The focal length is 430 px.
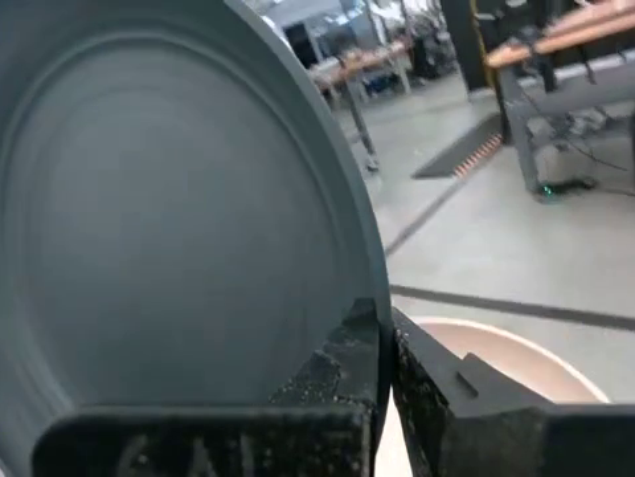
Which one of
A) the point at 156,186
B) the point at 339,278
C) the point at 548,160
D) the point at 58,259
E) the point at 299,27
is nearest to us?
the point at 339,278

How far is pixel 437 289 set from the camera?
199.4 cm

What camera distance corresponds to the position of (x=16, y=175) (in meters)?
0.163

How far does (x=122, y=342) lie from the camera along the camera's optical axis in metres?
0.157

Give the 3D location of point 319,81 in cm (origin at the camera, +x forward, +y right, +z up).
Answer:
(348.9, 1.9, 127.6)

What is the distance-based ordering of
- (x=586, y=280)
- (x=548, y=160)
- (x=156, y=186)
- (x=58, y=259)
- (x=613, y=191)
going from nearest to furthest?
1. (x=156, y=186)
2. (x=58, y=259)
3. (x=586, y=280)
4. (x=613, y=191)
5. (x=548, y=160)

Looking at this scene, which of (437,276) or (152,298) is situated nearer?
(152,298)

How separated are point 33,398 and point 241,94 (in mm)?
144

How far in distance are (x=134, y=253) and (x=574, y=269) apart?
1944 mm

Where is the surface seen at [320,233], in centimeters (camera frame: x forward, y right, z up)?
(12.2, 0.1, 0.1)

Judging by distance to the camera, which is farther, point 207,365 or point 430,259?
point 430,259

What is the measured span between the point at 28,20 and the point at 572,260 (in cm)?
202.7

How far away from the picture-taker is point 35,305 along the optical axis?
0.169m

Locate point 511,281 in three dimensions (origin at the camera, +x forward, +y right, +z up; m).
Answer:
(1.835, 0.846, -0.187)

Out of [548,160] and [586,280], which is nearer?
[586,280]

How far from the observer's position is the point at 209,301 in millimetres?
142

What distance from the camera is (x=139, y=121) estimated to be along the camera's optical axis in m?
0.140

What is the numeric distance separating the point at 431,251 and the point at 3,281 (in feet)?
7.434

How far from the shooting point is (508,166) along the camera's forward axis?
2.780 m

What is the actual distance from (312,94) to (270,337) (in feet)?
0.252

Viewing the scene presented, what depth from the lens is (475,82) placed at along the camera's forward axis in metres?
4.063

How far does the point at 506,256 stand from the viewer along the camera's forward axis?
1.996 m

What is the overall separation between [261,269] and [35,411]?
0.374ft
